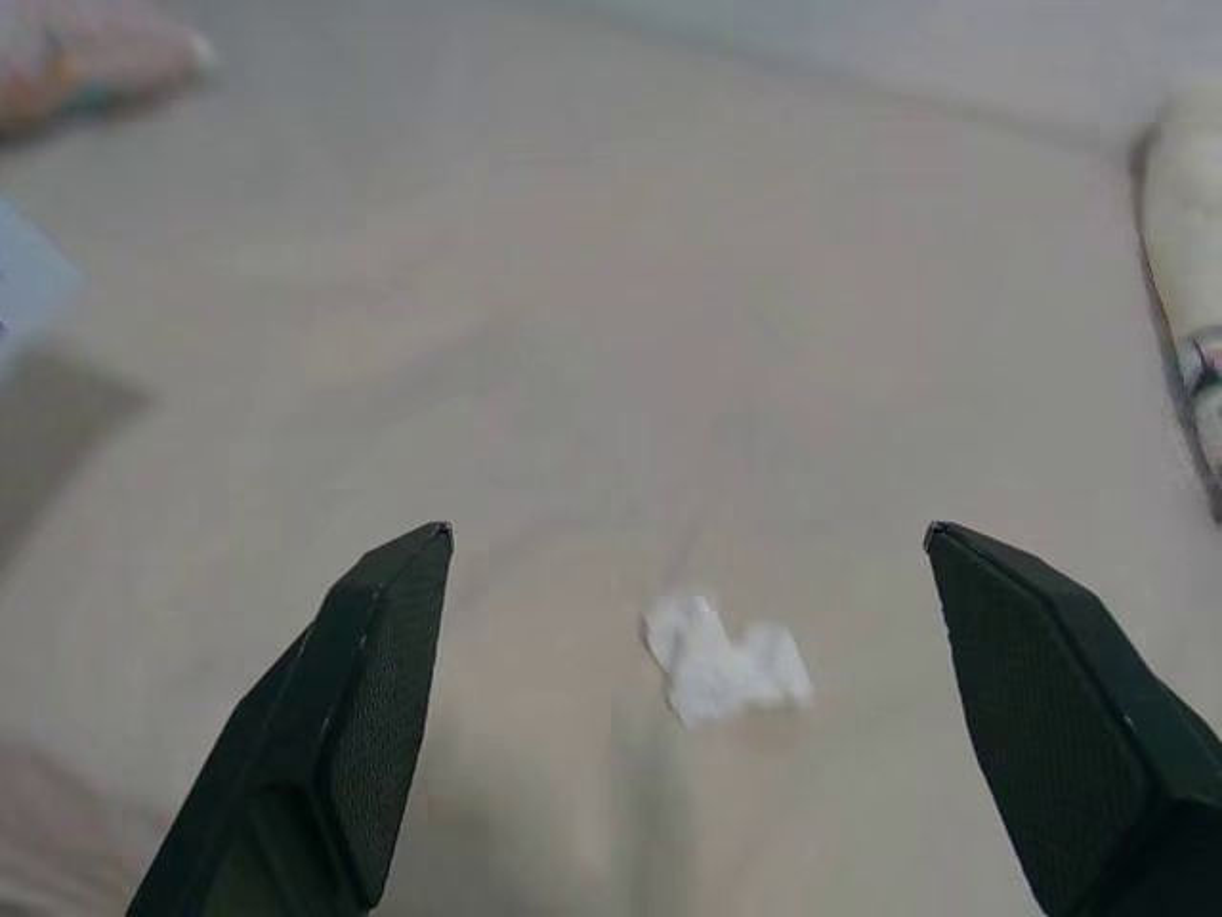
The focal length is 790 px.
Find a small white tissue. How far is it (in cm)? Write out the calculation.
Location: (718, 677)
Endpoints: (661, 665), (790, 639)
Apparent size = √((790 - 661)² + (665 - 639)²) = 132 px
True size ≈ 5.6 cm
Depth = focal length · true size / apparent size = 790 · 5.6 / 132 = 33.5 cm
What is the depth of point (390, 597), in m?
0.08
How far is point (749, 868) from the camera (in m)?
0.27
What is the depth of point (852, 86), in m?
0.84
